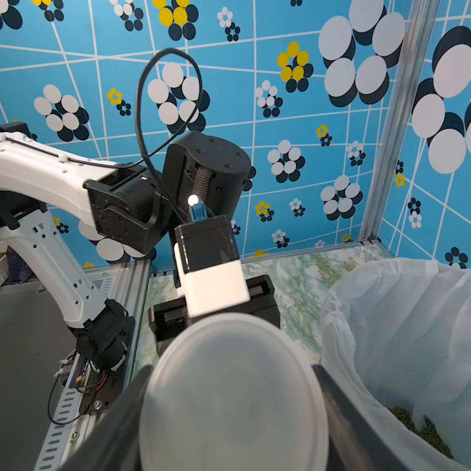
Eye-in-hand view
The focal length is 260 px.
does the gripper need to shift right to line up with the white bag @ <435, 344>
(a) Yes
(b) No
(a) Yes
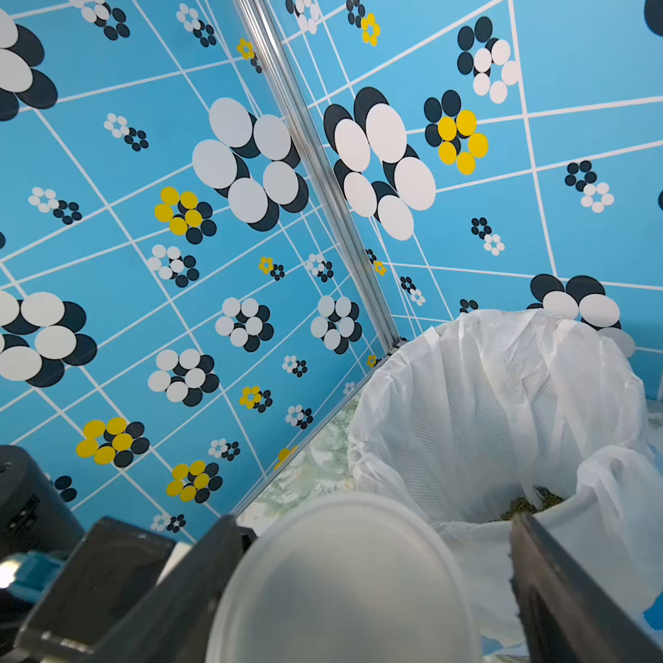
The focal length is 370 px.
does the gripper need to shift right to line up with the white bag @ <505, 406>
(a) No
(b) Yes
(b) Yes
